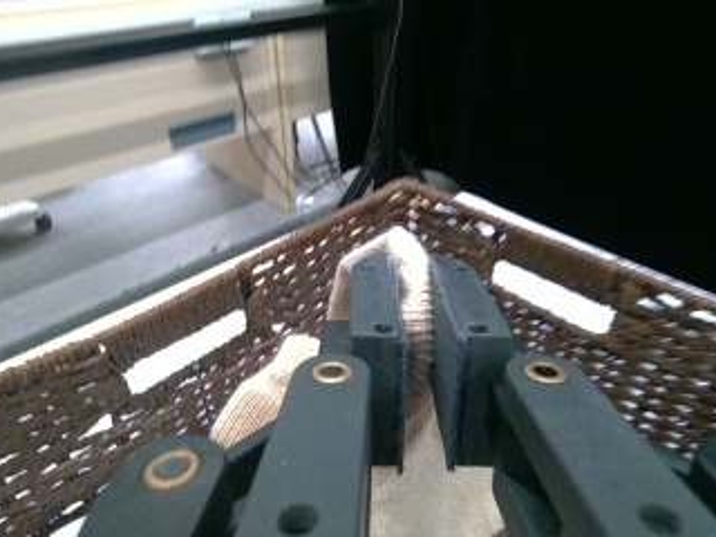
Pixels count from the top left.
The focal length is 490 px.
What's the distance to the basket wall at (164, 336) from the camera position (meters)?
0.27
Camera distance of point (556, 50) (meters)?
1.21
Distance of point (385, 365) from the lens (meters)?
0.08
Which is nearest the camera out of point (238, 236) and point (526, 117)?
point (526, 117)
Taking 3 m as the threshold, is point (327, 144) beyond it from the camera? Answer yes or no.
no
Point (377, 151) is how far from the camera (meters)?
1.50
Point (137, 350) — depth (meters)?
0.26
